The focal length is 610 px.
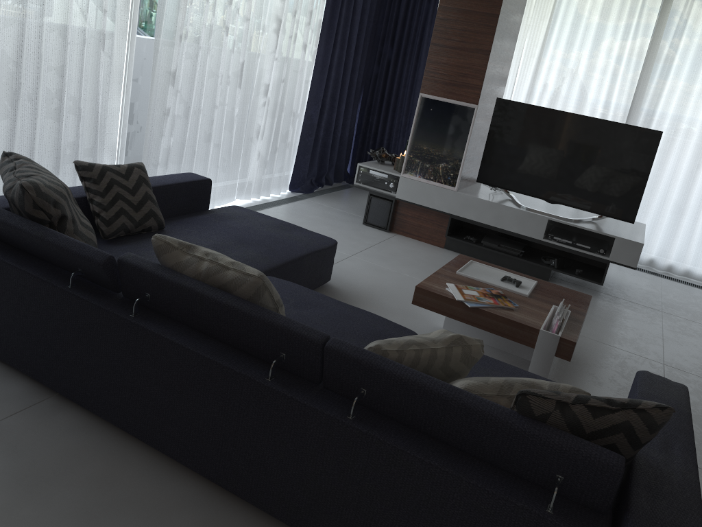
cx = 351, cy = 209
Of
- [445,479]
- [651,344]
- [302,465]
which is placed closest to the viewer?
[445,479]

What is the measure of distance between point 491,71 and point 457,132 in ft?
1.84

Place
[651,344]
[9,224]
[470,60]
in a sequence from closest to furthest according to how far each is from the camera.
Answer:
[9,224] < [651,344] < [470,60]

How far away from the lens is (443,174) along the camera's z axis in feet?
16.2

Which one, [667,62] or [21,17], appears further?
[667,62]

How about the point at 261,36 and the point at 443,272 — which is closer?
the point at 443,272

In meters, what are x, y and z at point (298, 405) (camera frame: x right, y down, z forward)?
(-0.15, 0.56, 1.72)

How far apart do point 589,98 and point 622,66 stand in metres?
0.39

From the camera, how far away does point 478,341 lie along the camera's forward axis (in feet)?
6.12

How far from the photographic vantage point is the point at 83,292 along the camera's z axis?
2.11m

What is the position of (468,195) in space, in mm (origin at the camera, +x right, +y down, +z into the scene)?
(941, -108, 4846)

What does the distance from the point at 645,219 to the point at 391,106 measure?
2.76 metres

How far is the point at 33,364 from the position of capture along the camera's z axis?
2.24 metres

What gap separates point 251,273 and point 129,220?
4.38ft

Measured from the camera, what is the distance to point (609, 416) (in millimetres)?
1544

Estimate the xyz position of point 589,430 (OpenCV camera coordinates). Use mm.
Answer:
(609, 563, 1543)

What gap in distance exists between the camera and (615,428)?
5.07ft

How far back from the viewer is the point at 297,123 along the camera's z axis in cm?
577

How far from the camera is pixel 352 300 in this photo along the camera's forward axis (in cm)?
363

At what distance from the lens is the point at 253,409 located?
1.80 m

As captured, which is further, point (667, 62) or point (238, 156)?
point (667, 62)

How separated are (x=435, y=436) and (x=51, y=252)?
1.48m

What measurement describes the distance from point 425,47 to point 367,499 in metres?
5.34
